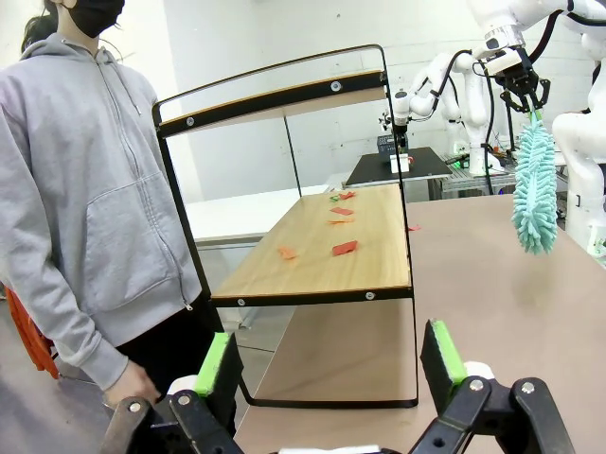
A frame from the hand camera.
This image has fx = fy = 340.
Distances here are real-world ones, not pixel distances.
Measured point to point, the spot at pixel (x=286, y=26) and the spot at pixel (x=181, y=63) are 1.78 metres apart.
From the lens, the spot at pixel (x=93, y=402) is about 1.59 metres away.
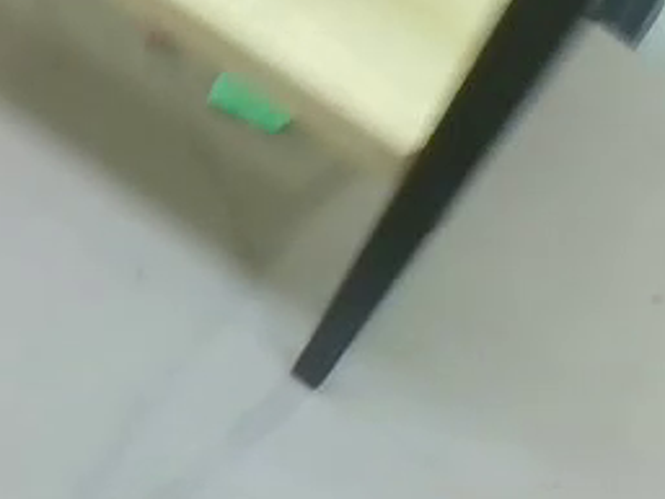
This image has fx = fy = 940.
Measured point to point, the spot at pixel (x=278, y=187) and the spot at pixel (x=159, y=389) are 0.09 metres apart.
From the lens, the spot at pixel (x=562, y=316) is about 0.34 metres away.
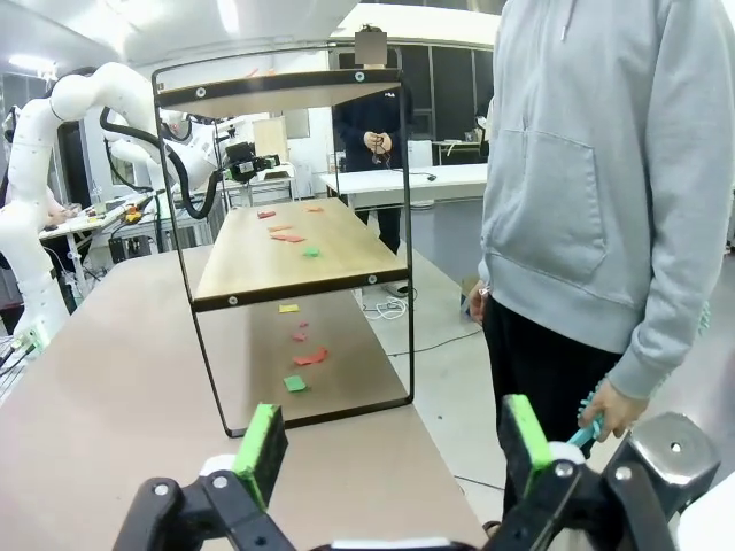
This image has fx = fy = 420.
Measured point to point, the spot at pixel (x=268, y=21) and the spot at pixel (x=129, y=325) are 4.83 metres apart.
From the lens, the spot at pixel (x=61, y=48) is about 3.36 metres away.
